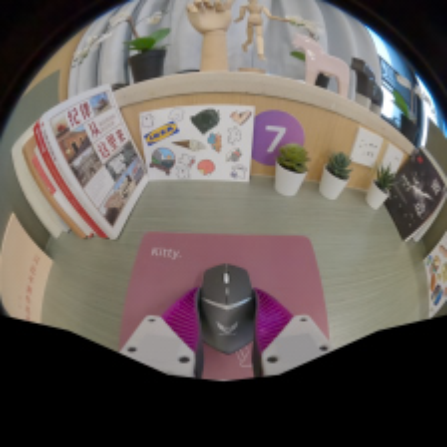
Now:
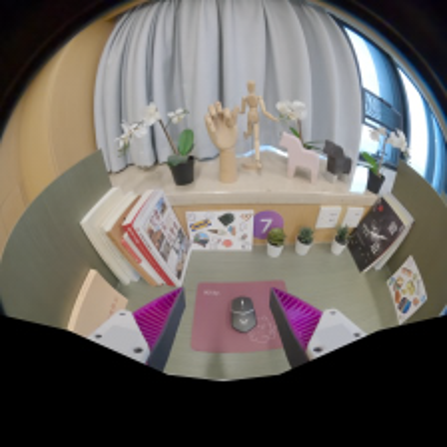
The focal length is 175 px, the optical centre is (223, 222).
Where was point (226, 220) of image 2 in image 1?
[205, 122]
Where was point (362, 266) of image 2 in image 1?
[404, 231]
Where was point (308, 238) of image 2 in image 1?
[343, 170]
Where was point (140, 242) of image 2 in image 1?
[45, 150]
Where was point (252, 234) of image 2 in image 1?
[250, 151]
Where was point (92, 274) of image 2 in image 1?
[11, 219]
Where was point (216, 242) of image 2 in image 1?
[187, 165]
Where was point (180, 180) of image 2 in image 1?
[140, 75]
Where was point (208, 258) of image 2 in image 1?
[172, 192]
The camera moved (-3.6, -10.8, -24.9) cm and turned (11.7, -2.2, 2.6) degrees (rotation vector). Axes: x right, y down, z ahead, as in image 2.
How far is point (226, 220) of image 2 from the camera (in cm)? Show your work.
Match in image 1: (205, 122)
Lens distortion: too large to triangulate
Estimated depth ≈ 54.8 cm
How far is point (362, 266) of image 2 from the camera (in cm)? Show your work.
Match in image 1: (404, 231)
Lens distortion: too large to triangulate
Estimated depth ≈ 46.1 cm
